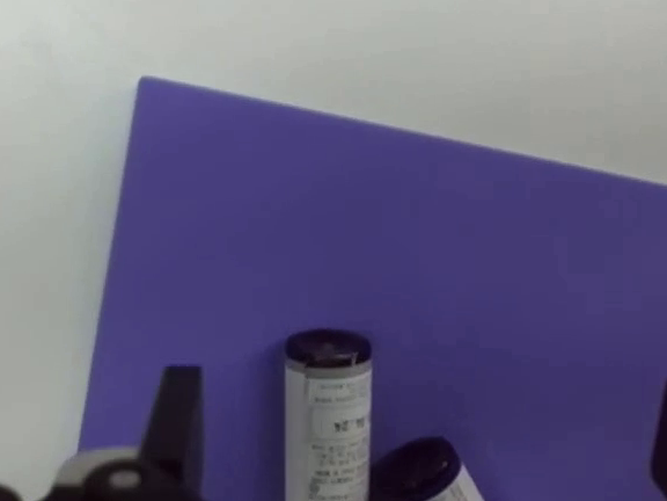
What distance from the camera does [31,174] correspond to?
22.8cm

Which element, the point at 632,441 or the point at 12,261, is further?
the point at 632,441

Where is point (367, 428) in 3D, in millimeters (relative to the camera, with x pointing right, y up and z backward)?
(9, -49, -232)

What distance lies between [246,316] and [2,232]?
0.07 meters

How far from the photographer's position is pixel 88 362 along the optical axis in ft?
0.79

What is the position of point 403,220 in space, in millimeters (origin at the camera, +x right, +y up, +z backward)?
(19, 8, -239)

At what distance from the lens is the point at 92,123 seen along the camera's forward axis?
227 millimetres

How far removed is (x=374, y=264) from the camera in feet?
0.79

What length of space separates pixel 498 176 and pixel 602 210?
3.1 cm

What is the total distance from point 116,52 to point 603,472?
0.19 meters

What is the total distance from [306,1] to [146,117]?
52 millimetres

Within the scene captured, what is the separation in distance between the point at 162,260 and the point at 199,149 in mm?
33

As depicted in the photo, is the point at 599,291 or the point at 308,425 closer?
the point at 308,425

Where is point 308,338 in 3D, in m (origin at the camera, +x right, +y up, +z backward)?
(-0.007, -0.024, -0.235)

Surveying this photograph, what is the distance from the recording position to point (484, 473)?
0.836 feet

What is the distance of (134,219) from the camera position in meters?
0.23

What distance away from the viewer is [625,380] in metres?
0.25

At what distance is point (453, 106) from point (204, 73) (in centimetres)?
6.7

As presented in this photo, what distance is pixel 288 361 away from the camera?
22.9 cm

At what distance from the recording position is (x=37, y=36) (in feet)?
0.73
